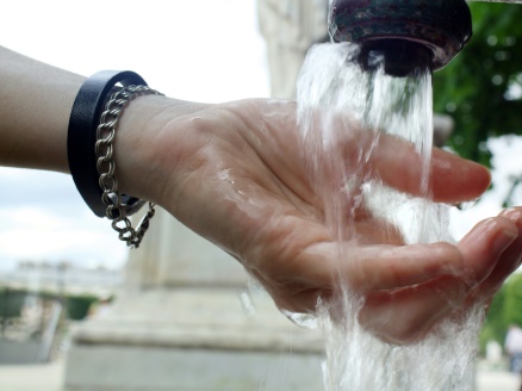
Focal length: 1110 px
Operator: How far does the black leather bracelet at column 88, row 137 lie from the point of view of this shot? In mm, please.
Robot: 461 millimeters
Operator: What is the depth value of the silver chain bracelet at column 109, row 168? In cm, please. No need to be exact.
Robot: 46 centimeters
